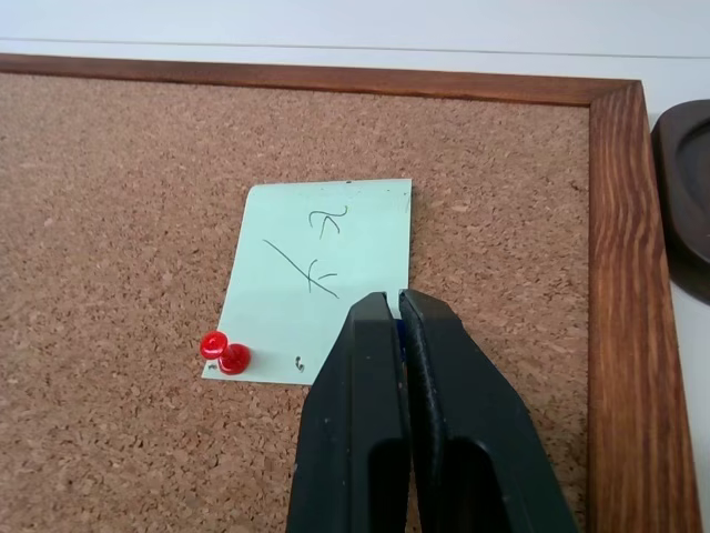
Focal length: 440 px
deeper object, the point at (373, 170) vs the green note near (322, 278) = point at (373, 170)
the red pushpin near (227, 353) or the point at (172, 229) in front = red pushpin near (227, 353)
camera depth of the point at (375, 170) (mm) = 151
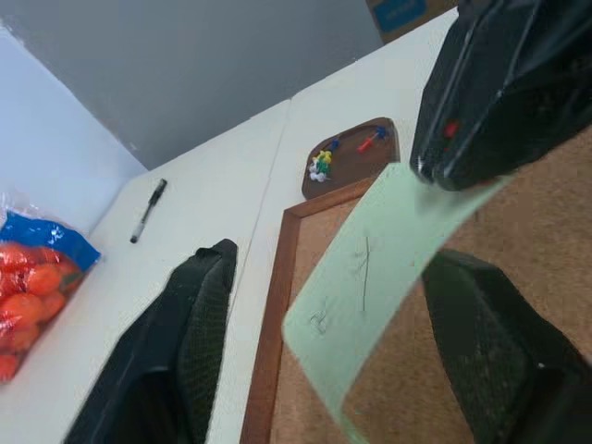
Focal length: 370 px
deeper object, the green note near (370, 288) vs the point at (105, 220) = point at (105, 220)
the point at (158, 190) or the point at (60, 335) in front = point at (60, 335)
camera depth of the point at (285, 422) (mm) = 183
